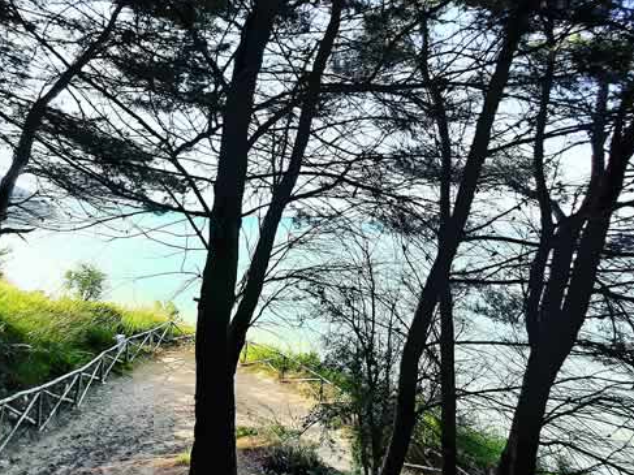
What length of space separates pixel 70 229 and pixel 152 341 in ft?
37.4

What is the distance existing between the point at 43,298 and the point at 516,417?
34.1 feet

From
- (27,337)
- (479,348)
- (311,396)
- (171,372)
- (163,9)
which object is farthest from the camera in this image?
(171,372)

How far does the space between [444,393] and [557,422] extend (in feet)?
3.26

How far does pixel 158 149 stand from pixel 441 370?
3103 millimetres

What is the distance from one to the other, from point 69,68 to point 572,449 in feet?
16.1

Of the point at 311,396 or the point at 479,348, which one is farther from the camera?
the point at 311,396

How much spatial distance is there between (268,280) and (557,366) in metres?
2.46

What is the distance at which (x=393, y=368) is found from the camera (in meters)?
5.22

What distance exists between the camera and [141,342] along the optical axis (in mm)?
12299

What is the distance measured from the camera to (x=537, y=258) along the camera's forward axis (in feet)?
11.1

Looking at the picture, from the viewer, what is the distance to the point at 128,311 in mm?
13910

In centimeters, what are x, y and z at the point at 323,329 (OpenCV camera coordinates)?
(7, 119, 535)

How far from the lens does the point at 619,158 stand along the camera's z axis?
3.04 metres

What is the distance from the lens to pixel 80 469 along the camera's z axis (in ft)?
18.5

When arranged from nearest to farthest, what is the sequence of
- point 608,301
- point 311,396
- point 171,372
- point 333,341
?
point 608,301, point 333,341, point 311,396, point 171,372

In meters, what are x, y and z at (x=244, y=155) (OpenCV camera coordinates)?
(-0.51, -0.57, 2.81)

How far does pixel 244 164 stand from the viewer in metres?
2.85

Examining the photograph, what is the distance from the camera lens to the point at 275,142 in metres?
3.88

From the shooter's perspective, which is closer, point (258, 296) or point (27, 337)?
point (258, 296)

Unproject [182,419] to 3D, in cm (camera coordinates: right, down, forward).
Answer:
(-272, 366, 822)

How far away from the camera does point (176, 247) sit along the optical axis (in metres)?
3.32

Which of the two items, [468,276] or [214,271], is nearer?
[214,271]
